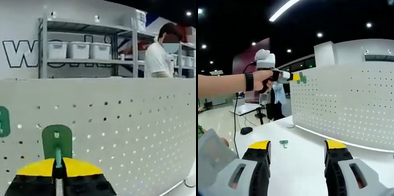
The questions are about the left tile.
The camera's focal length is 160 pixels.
Depth estimate for the green plastic hook at (56,142), please. Measure in meters.
About 0.121 m.

Depth estimate for the white perforated metal mounting plate at (127,126), please. Measure in meters.
About 0.273 m.

Depth estimate for the point at (87,150), please. Measure in meters.
About 0.248 m.

Depth estimate for the point at (95,163), please. Measure in meters.
About 0.260 m.

Depth estimate for the point at (95,16), please. Measure in meters.
About 2.164 m.

Depth estimate for the point at (109,34), please. Measure in meters.
About 2.898 m.

Quick one: depth of the point at (57,7) (meters)?
Roughly 2.403 m from the viewpoint.

depth from camera for the point at (125,91)
Measure in meters.
I'd estimate 0.258 m.

